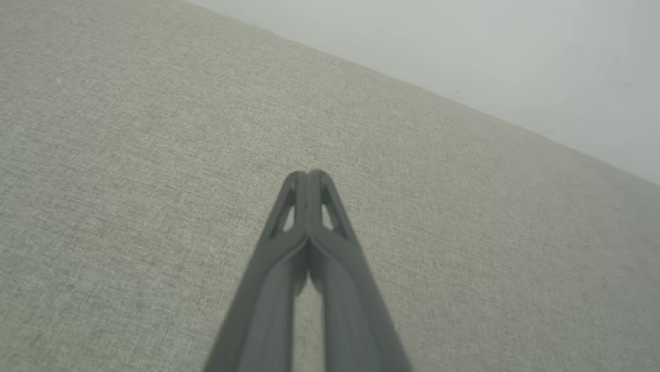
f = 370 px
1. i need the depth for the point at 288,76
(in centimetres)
36.2 cm
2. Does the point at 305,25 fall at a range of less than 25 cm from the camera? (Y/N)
N
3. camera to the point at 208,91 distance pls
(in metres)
0.296 m
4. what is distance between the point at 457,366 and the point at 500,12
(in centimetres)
58.1 cm
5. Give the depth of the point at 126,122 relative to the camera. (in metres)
0.241 m
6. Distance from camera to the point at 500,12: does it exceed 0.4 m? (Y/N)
Y
